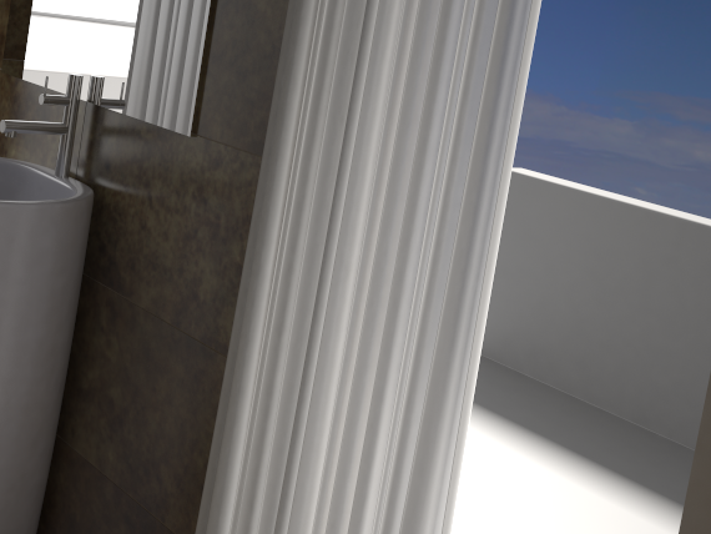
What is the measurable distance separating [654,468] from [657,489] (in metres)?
0.18

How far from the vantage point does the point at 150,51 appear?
6.64 feet

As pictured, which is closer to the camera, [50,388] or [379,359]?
[379,359]

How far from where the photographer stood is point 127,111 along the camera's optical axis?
208 cm

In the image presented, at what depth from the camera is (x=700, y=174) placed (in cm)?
1535

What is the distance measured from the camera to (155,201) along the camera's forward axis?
2043 millimetres

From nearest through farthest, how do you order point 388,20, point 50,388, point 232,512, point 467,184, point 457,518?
1. point 467,184
2. point 388,20
3. point 232,512
4. point 50,388
5. point 457,518

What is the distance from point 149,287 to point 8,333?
0.90 ft

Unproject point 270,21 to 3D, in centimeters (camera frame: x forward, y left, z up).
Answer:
(179, 14, 41)

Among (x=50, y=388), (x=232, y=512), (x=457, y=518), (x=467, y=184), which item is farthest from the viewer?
(x=457, y=518)

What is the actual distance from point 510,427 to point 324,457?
7.81 ft

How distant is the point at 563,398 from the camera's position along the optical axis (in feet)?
14.6

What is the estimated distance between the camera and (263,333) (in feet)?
5.87

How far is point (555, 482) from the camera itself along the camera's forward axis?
3.63 metres

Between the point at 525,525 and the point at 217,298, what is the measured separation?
1676 mm

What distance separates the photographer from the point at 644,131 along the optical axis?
50.4 feet

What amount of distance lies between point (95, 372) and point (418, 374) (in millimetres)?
898

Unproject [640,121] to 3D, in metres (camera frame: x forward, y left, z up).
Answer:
(15.35, -3.95, 2.05)

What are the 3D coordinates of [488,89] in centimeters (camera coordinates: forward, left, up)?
(143, -18, 24)

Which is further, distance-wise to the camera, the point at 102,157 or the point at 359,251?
the point at 102,157

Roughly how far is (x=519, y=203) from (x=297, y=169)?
3008mm

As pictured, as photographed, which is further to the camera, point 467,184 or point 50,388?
point 50,388

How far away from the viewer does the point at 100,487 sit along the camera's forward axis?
221 centimetres
